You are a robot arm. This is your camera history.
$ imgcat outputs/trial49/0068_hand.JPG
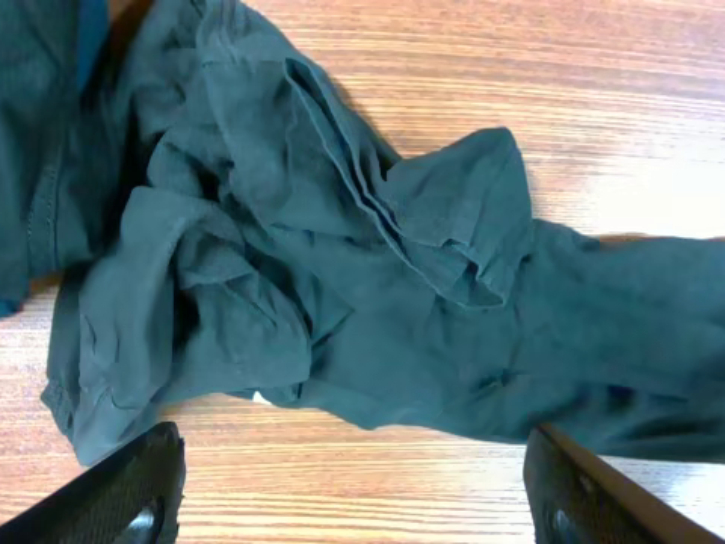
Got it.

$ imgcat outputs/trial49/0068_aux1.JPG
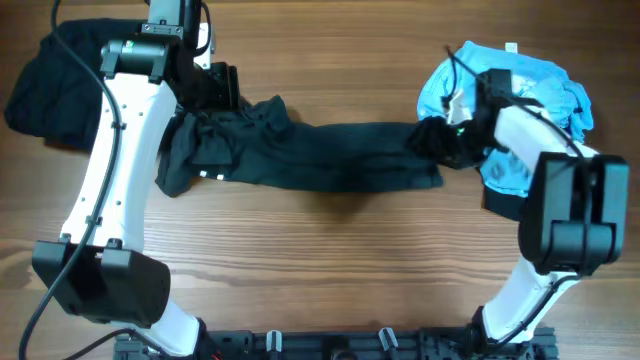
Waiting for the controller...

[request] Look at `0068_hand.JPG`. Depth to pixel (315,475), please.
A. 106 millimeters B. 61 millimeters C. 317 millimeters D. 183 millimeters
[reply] C
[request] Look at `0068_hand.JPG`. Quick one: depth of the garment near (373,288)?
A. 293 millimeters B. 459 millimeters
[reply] A
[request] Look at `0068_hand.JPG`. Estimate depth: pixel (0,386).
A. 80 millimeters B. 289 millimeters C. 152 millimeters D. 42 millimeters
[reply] B
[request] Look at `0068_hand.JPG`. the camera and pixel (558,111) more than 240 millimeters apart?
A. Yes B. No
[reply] A
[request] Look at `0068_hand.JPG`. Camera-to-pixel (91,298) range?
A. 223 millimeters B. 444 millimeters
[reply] A
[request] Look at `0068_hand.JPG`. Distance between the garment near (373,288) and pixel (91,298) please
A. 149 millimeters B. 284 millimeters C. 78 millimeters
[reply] A
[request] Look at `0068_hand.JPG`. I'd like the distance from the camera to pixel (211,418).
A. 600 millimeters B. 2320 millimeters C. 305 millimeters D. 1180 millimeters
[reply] C
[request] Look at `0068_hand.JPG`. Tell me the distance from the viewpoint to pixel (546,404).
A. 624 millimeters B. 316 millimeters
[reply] B
